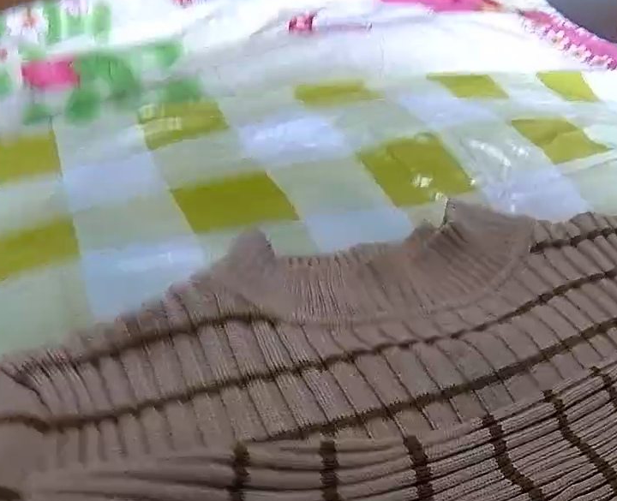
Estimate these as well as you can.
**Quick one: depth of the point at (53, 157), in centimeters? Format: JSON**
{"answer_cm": 38.7}

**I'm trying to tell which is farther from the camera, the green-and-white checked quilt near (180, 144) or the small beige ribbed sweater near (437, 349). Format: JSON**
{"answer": "green-and-white checked quilt"}

